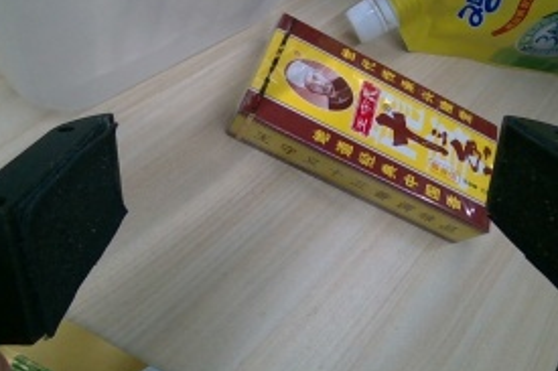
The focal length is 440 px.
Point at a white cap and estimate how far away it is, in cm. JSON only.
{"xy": [370, 15], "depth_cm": 23.0}
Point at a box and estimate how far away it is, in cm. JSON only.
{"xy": [335, 112], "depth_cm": 18.9}
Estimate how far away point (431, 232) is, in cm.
20.7
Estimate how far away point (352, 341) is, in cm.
17.3
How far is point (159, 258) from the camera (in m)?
0.163
